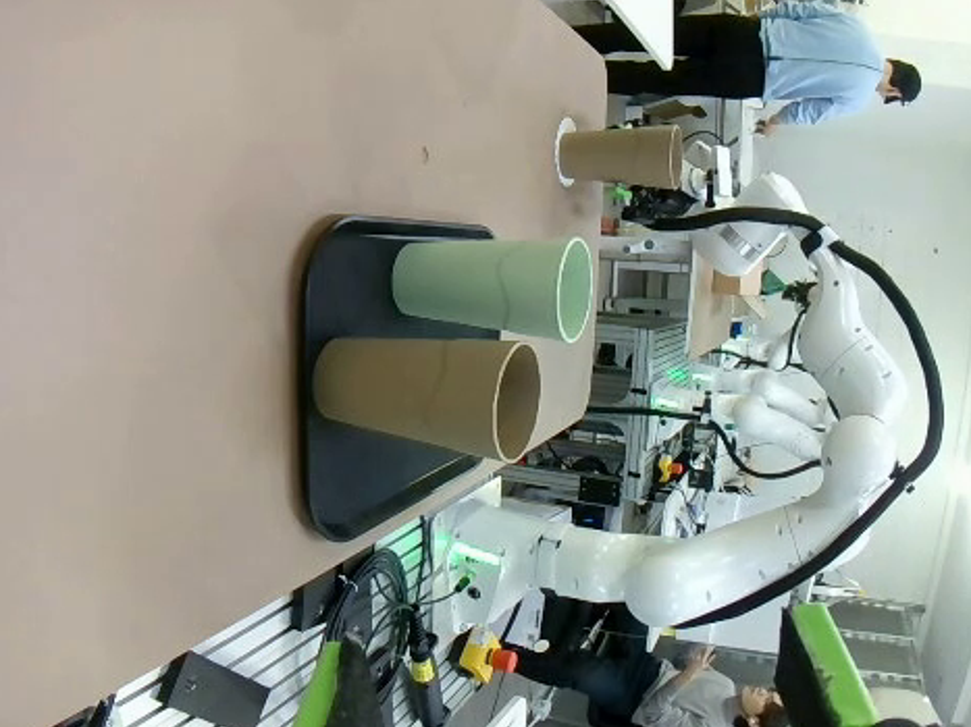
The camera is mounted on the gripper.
Relative to the green cup at (529,287), is the black tray at (362,478) on the left or the right in the image?
Left
Quick check: is the tan cup at (454,395) more than 0.1 m wide? (yes/no)
No
Say whether the black tray at (362,478) appears up or down from the green cup at (529,287) in the image.
Down
